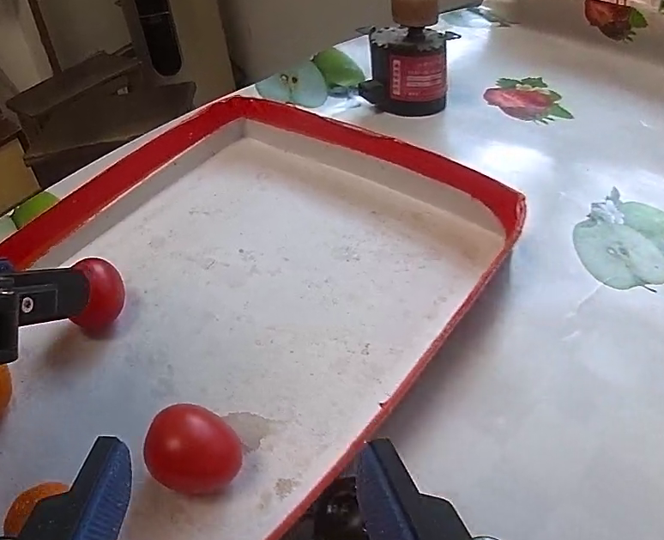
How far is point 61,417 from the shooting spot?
195mm

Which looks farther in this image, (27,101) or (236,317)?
(27,101)

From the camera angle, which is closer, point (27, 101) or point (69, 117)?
point (69, 117)

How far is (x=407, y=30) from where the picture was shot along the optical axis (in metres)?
0.35

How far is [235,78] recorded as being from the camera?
7.247 feet

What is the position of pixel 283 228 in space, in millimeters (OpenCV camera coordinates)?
(-25, -21, 275)

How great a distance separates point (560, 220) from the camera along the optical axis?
0.926 feet

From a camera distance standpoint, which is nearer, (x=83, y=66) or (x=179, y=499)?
(x=179, y=499)

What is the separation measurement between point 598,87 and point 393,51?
0.700 ft

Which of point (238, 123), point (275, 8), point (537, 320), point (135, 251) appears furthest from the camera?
point (275, 8)

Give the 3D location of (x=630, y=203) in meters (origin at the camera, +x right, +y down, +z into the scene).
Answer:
(0.190, -0.044, 0.293)

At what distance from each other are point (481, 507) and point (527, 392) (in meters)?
0.06

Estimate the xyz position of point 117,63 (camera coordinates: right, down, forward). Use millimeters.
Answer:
(-619, -640, 1415)

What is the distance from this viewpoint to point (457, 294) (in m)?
0.24

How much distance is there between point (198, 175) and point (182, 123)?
35 mm

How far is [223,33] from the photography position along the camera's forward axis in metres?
1.91

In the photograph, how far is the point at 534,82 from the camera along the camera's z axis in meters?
0.42

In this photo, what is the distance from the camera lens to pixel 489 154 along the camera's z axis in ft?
1.10

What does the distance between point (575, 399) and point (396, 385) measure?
0.08 meters

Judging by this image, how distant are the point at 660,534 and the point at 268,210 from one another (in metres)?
0.25

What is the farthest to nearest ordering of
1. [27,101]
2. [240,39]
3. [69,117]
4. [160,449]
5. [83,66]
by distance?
[240,39], [83,66], [27,101], [69,117], [160,449]

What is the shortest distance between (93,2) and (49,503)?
7.198 feet

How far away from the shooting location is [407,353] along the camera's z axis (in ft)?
0.71
